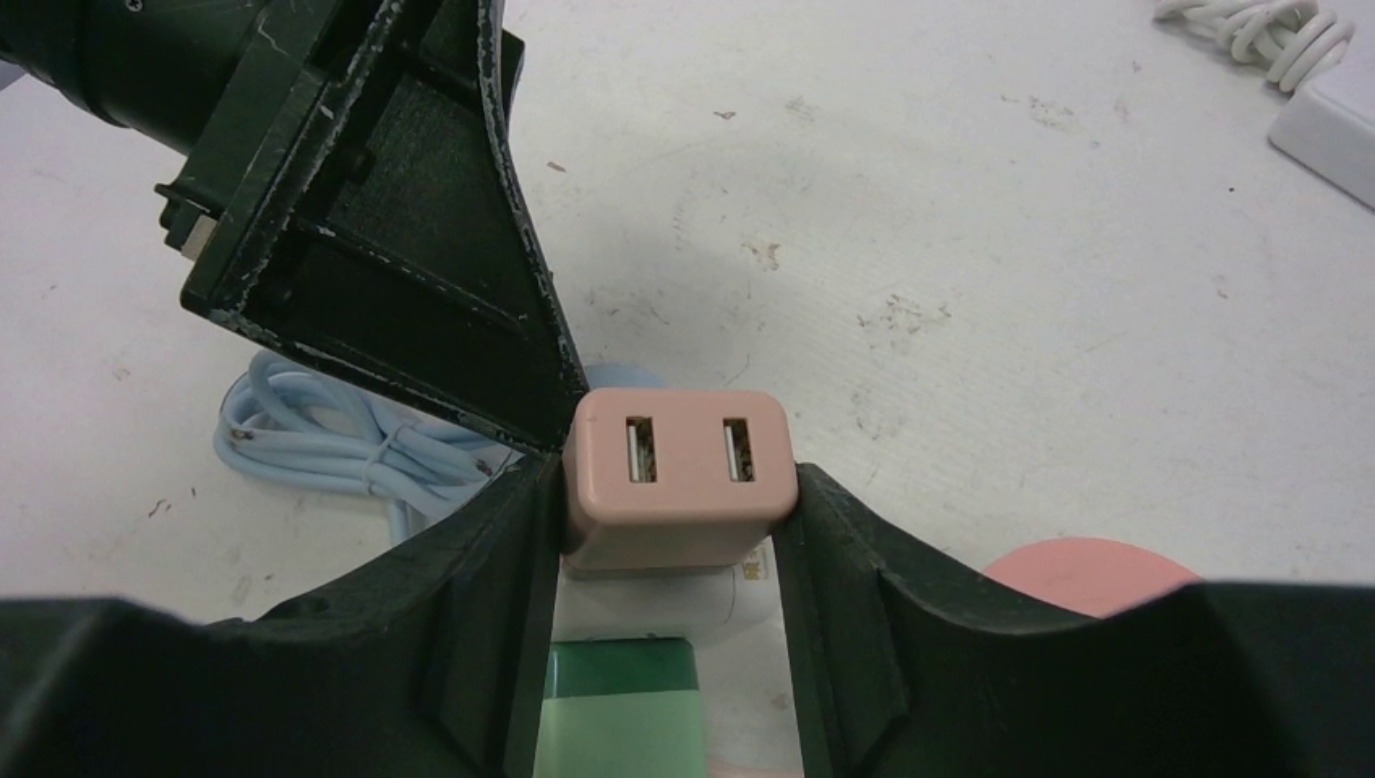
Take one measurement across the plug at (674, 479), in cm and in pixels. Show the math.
True size ≈ 4.0 cm
Endpoints: (566, 481), (795, 477)
Apparent size = √((795 − 566)² + (481 − 477)²) = 229 px
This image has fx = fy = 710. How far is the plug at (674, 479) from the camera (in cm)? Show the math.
Depth = focal length × true size / apparent size = 710 × 4.0 / 229 = 12.4 cm
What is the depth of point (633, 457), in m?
0.122
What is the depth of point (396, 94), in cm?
13.9
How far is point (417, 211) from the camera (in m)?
0.145
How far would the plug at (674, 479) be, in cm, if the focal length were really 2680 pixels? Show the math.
Depth = focal length × true size / apparent size = 2680 × 4.0 / 229 = 46.8 cm
